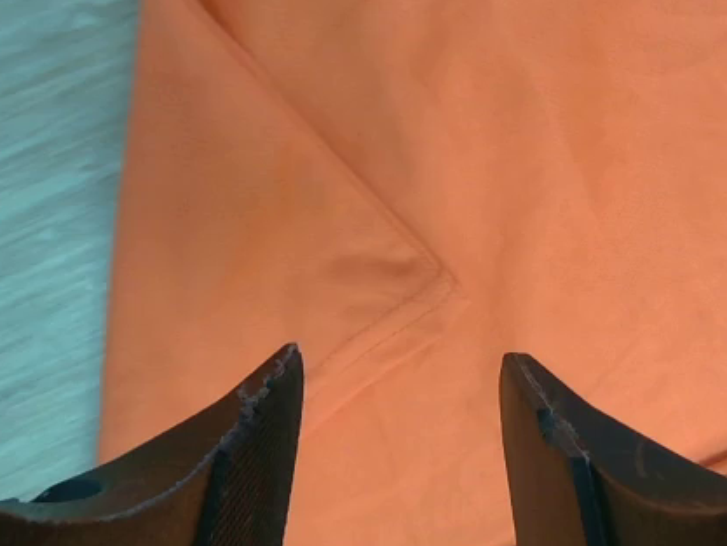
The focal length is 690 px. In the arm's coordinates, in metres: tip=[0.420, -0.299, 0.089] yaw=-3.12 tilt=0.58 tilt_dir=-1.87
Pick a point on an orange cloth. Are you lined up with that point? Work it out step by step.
Orange cloth: pixel (626, 122)
Going straight down, the gripper lands at: (362, 268)
Error right in the image ≈ 0.083 m
Error up in the image ≈ 0.043 m
Image right, in the arm's axes = (cos(yaw), sin(yaw)) = (cos(-3.12), sin(-3.12)) = (-1.000, -0.022)
Image up, in the arm's axes = (-sin(yaw), cos(yaw)) = (0.022, -1.000)
Move = error right × image right + error up × image up = 0.083 × (-1.000, -0.022) + 0.043 × (0.022, -1.000) = (-0.082, -0.045) m
Target = tip + move = (0.420, -0.299) + (-0.082, -0.045) = (0.338, -0.344) m
Length of the move = √((-0.082)² + (-0.045)²) = 0.094 m
Lined up (within 0.02 m)? 0.094 ≥ 0.02, so no
